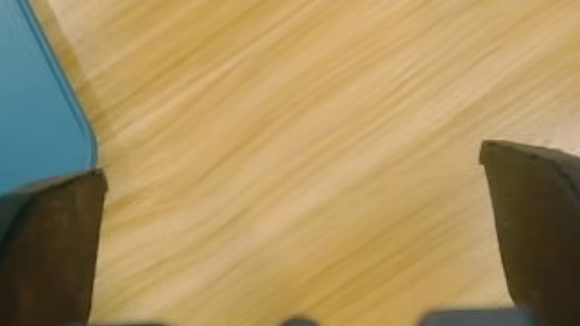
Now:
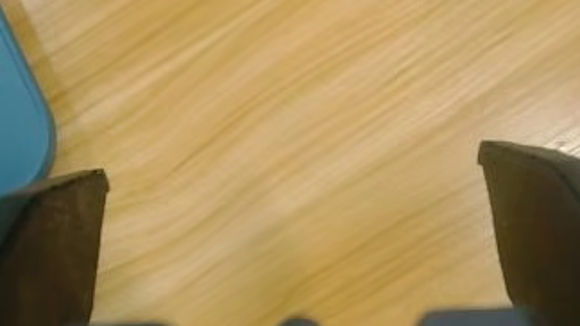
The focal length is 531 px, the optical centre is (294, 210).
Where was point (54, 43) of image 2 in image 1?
[95, 71]
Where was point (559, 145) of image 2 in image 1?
[550, 145]
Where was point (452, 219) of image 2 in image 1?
[452, 213]
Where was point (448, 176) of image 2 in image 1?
[447, 174]
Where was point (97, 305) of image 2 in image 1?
[134, 300]
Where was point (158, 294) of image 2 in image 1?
[189, 289]
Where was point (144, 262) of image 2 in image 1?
[176, 260]
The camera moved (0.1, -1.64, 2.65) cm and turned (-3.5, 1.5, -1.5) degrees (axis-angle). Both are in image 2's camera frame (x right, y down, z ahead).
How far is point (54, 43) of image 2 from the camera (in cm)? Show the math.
Match in image 1: (95, 71)
Lens distortion: small
Corrected for the turn = (95, 71) rotated by (3.5, -1.5, 1.5) degrees = (79, 29)
Shift in x = 79 − 54 = 25 px
Pixels from centre = 79 − 294 = -215 px
Depth = (focal length × move right − pixels from centre × move ahead) / shift = (531 × 0.1 − (-215) × 2.65) / 25 = (53.1 − (-569.75)) / 25 = 622.85 / 25 = 24.9 cm
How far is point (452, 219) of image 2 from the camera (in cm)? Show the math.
Match in image 1: (452, 213)
Lens distortion: small
Corrected for the turn = (452, 213) rotated by (3.5, -1.5, 1.5) degrees = (437, 185)
Shift in y = 185 − 219 = -34 px
Pixels from centre = 185 − 210 = -25 px
Depth = (focal length × move down − pixels from centre × move ahead) / shift = (531 × (-1.64) − (-25) × 2.65) / (-34) = (-870.84 − (-66.25)) / (-34) = -804.59 / (-34) = 23.7 cm
